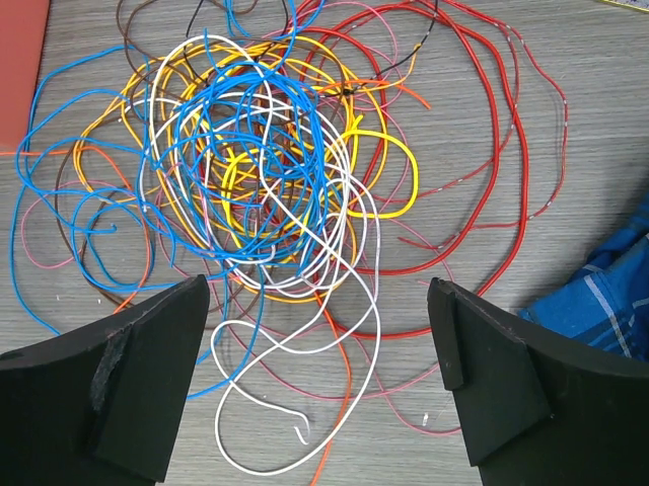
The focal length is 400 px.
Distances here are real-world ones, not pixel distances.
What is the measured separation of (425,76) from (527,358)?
248 mm

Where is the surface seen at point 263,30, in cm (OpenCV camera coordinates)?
(-4.7, -16.0, 29.8)

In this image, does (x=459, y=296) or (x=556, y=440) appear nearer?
(x=556, y=440)

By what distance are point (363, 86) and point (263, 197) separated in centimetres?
10.7

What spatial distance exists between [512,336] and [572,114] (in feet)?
0.80

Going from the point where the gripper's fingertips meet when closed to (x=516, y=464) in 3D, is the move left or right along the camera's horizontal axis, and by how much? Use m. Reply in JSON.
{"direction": "right", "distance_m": 0.045}

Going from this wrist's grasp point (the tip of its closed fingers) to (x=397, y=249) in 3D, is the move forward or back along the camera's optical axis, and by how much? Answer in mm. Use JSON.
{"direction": "forward", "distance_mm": 125}

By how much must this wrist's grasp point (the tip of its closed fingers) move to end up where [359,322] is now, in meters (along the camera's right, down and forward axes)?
(0.024, 0.034, 0.108)

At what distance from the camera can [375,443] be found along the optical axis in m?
0.27

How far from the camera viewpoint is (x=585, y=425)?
2.48 inches

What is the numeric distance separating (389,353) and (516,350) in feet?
0.63

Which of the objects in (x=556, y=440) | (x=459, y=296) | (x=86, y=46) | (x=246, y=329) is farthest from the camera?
(x=86, y=46)

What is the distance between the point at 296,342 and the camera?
278 mm

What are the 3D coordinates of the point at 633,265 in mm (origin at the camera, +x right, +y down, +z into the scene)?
(177, 13, 226)

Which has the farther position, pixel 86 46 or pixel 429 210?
pixel 86 46

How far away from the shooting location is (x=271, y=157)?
27.1 cm

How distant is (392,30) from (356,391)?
0.26 meters

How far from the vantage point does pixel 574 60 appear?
271mm

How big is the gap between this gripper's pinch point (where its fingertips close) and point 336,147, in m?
0.14

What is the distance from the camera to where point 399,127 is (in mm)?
280

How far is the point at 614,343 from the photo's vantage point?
0.754 feet

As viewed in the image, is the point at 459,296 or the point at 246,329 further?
the point at 246,329

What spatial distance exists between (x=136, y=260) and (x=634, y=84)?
0.37 meters

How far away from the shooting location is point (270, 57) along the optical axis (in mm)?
289

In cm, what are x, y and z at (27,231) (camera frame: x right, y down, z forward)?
(-23.4, -0.9, 30.8)

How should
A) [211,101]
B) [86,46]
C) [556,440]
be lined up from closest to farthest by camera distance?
1. [556,440]
2. [211,101]
3. [86,46]

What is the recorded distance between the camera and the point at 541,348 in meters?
0.08
